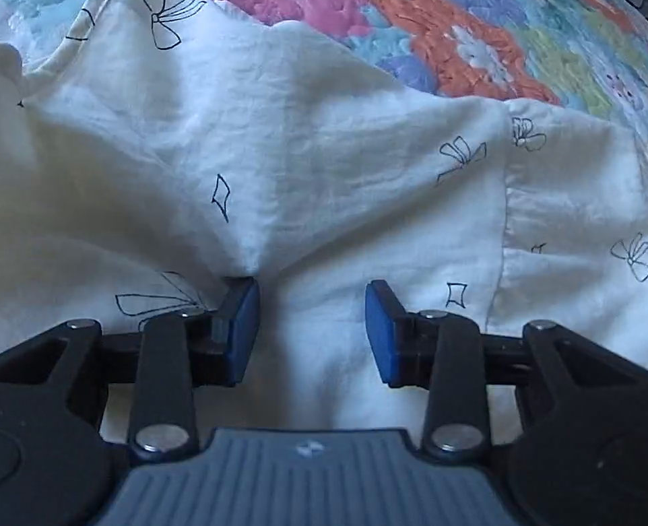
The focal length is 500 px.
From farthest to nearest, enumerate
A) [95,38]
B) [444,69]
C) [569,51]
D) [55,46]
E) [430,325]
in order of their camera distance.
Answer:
[569,51] → [444,69] → [55,46] → [95,38] → [430,325]

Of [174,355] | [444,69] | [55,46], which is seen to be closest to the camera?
[174,355]

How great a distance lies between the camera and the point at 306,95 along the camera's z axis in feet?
0.501

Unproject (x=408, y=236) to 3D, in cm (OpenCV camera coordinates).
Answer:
(2.8, -0.9, 16.6)

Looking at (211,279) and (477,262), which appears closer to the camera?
(211,279)

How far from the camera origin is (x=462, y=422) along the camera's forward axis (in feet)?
0.225

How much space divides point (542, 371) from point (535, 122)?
145mm

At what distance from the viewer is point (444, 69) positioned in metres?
0.292

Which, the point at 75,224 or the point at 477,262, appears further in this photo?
the point at 477,262

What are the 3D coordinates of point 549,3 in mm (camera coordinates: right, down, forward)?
(278, -300, 502)

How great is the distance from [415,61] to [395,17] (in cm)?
5.1

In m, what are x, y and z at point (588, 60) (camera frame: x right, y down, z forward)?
(0.290, -0.205, 0.457)

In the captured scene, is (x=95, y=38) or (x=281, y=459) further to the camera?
(x=95, y=38)

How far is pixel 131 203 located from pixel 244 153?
0.120 ft

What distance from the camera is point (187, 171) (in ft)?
0.472

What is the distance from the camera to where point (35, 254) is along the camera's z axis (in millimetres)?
116

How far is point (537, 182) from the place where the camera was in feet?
0.633

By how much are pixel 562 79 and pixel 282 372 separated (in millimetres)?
378

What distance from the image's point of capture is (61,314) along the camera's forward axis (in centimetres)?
11.7

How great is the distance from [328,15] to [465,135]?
0.147m

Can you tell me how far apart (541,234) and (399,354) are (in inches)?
4.35

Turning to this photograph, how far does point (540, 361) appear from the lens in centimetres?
8.5

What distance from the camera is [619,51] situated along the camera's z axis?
0.543 metres
